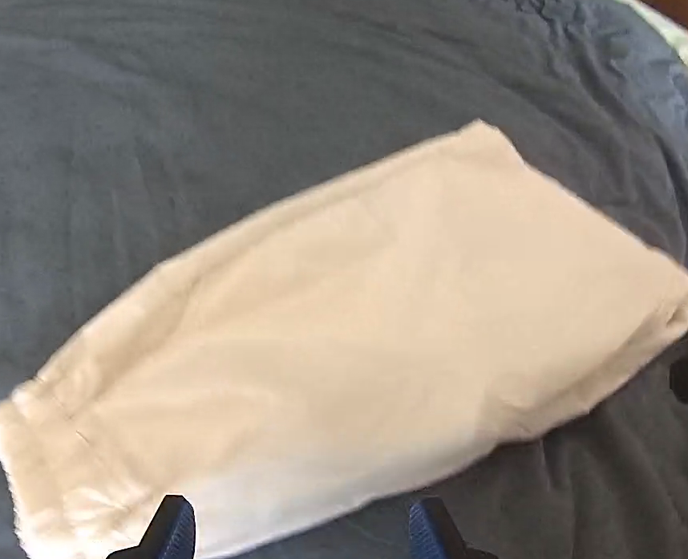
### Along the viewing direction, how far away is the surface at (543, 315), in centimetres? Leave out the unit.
28.7

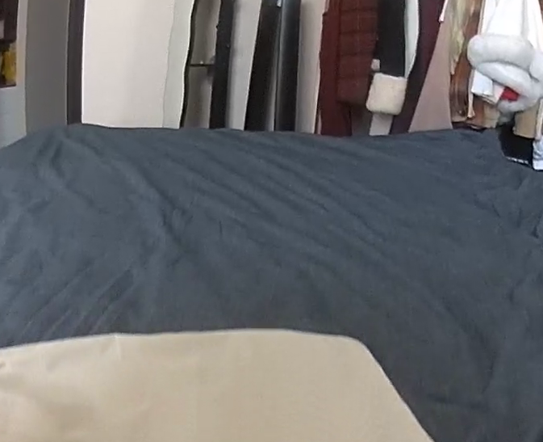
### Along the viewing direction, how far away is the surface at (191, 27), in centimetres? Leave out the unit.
187.0

